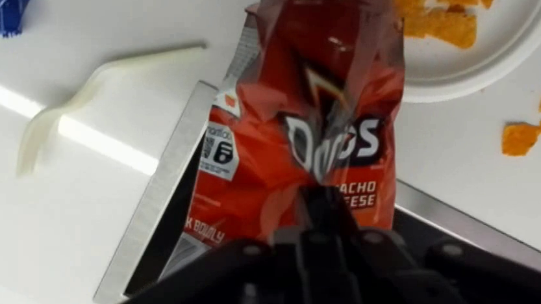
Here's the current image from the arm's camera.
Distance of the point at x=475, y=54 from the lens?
29.6 centimeters
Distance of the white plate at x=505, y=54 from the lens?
29.0 centimeters
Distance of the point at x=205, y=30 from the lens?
29.2 centimeters
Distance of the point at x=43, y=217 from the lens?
32.4 centimeters
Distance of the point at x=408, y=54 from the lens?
29.8 centimeters
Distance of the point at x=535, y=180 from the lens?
32.4 centimeters
